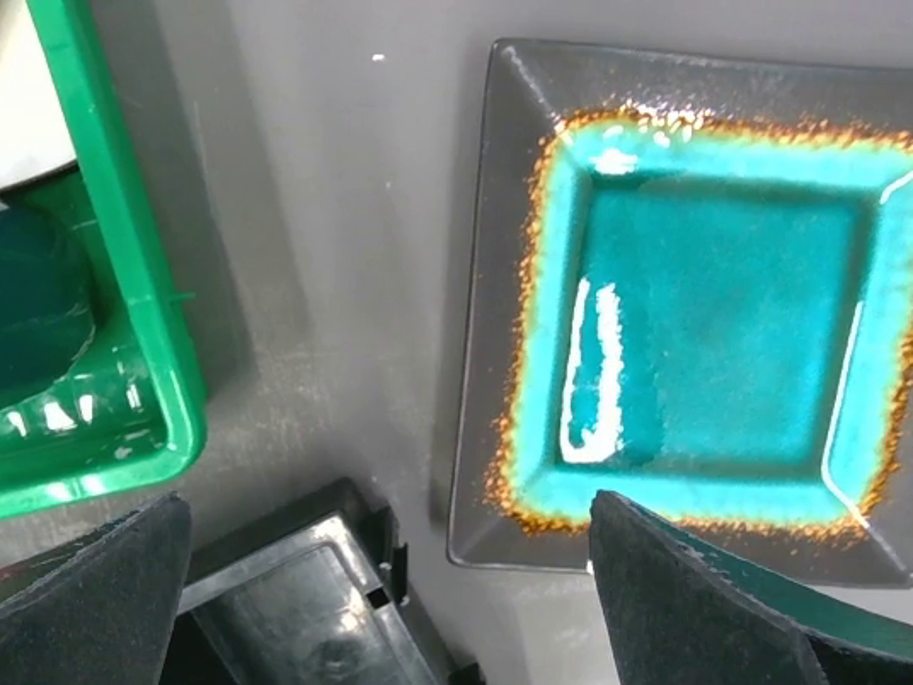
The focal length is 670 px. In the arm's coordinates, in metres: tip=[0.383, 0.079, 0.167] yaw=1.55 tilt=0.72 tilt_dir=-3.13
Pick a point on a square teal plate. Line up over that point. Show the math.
Square teal plate: at (712, 307)
Spot straight below the gripper: (403, 409)
Error right in the image: about 0.129 m
Error up in the image: about 0.046 m
Image right, in the arm's axes = (cos(yaw), sin(yaw)) = (cos(1.55), sin(1.55)) = (0.021, 1.000)
Image up, in the arm's axes = (-sin(yaw), cos(yaw)) = (-1.000, 0.021)
Move = error right * image right + error up * image up = 0.129 * (0.021, 1.000) + 0.046 * (-1.000, 0.021) = (-0.043, 0.130) m
Goal = tip + move = (0.383, 0.079) + (-0.043, 0.130) = (0.340, 0.209) m
Length of the move = sqrt((-0.043)^2 + 0.130^2) = 0.137 m
Lined up to begin with (within 0.02 m)? 0.137 >= 0.02, so no
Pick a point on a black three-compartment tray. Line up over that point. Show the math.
Black three-compartment tray: at (322, 648)
Spot straight below the gripper: (403, 409)
Error right in the image: about -0.039 m
Error up in the image: about -0.118 m
Image right, in the arm's axes = (cos(yaw), sin(yaw)) = (cos(1.55), sin(1.55)) = (0.021, 1.000)
Image up, in the arm's axes = (-sin(yaw), cos(yaw)) = (-1.000, 0.021)
Move = error right * image right + error up * image up = -0.039 * (0.021, 1.000) + (-0.118) * (-1.000, 0.021) = (0.117, -0.041) m
Goal = tip + move = (0.383, 0.079) + (0.117, -0.041) = (0.500, 0.038) m
Length of the move = sqrt(0.117^2 + (-0.041)^2) = 0.124 m
Lined up to begin with (within 0.02 m)? 0.124 >= 0.02, so no
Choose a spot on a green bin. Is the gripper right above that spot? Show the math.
Green bin: at (118, 341)
Spot straight below the gripper: (403, 409)
Error right in the image: about -0.125 m
Error up in the image: about 0.029 m
Image right, in the arm's axes = (cos(yaw), sin(yaw)) = (cos(1.55), sin(1.55)) = (0.021, 1.000)
Image up, in the arm's axes = (-sin(yaw), cos(yaw)) = (-1.000, 0.021)
Move = error right * image right + error up * image up = -0.125 * (0.021, 1.000) + 0.029 * (-1.000, 0.021) = (-0.032, -0.124) m
Goal = tip + move = (0.383, 0.079) + (-0.032, -0.124) = (0.351, -0.045) m
Length of the move = sqrt((-0.032)^2 + (-0.124)^2) = 0.128 m
Lined up (within 0.02 m)? 0.128 >= 0.02, so no
